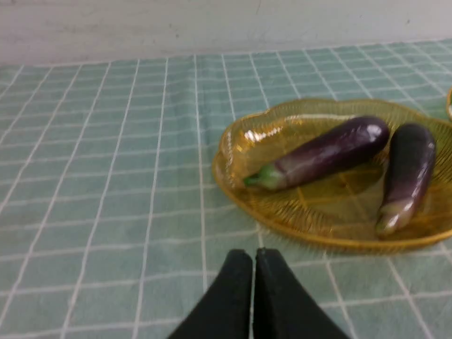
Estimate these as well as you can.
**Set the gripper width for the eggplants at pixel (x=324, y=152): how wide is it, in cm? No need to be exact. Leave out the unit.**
4

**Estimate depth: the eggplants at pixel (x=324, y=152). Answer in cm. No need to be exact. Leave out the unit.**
41

